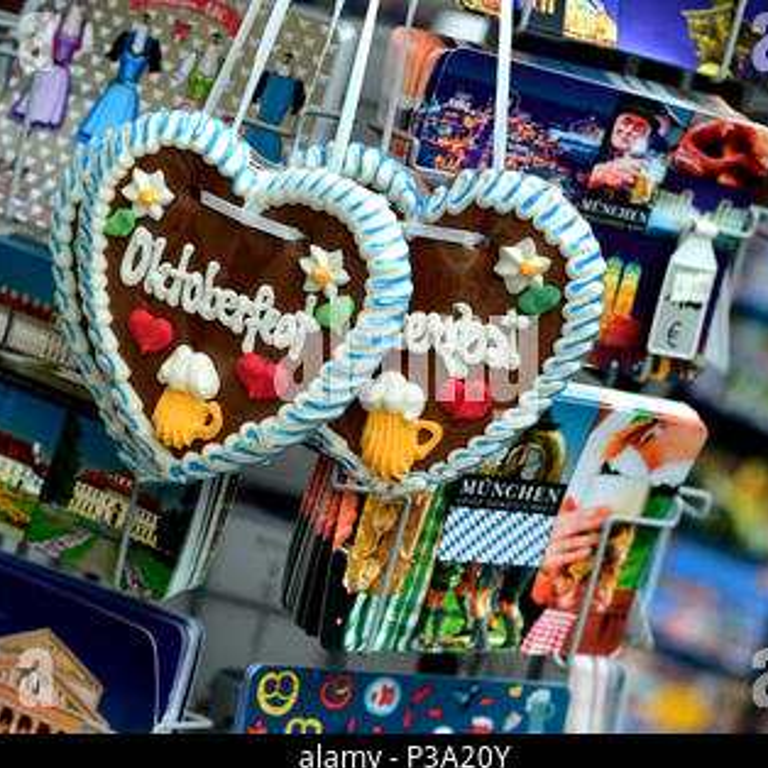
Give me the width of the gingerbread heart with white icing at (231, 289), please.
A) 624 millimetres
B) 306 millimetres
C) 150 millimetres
C
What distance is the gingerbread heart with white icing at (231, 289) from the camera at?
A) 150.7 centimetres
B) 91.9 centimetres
B
